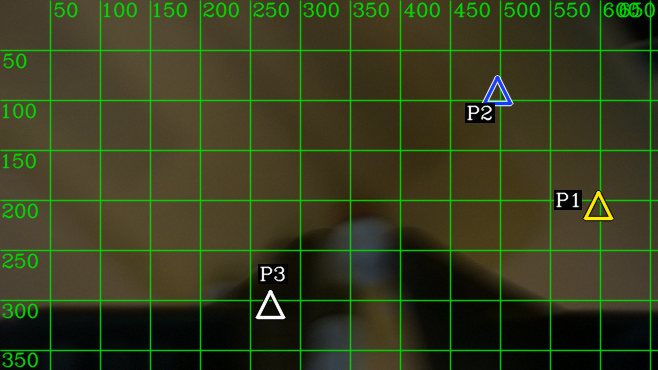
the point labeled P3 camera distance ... 6.1 cm
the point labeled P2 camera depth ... 12.9 cm
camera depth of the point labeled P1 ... 14.0 cm
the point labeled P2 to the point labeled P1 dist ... 6.7 cm
